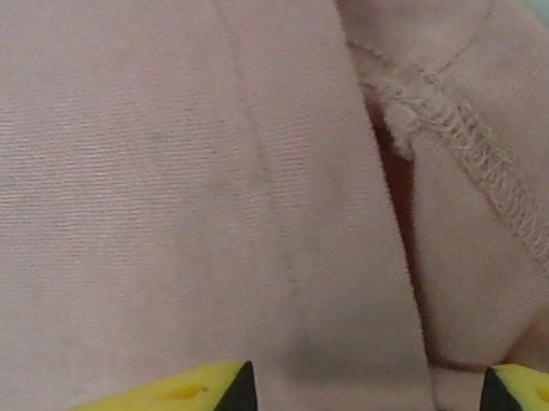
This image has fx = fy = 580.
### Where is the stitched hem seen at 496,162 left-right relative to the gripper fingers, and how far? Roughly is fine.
Right: 2 cm.

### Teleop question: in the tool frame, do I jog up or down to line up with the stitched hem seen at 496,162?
Up.

